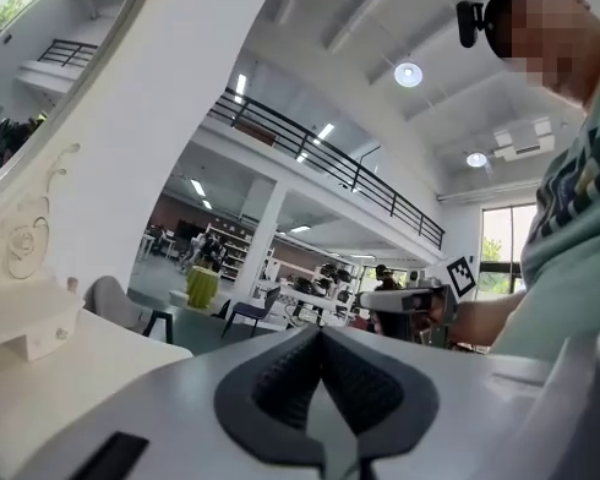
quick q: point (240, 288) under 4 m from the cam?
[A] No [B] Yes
B

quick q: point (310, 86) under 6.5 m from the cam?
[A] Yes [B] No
A

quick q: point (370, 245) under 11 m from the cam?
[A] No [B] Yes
B

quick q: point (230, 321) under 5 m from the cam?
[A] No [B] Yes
B

